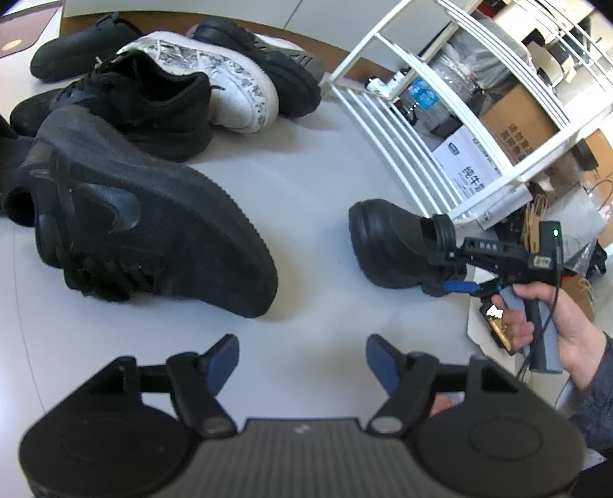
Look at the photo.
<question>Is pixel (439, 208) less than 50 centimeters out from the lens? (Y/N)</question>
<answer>N.</answer>
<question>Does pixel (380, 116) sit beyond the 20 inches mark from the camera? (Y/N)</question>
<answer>Y.</answer>
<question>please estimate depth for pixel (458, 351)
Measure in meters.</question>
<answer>0.451 meters, roughly.</answer>
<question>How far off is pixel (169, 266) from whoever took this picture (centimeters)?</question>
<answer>Around 21.9 centimeters.</answer>
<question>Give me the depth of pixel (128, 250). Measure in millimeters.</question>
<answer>I'd estimate 197 millimeters.</answer>
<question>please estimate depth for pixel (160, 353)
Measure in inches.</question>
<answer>It's about 9.1 inches away.</answer>
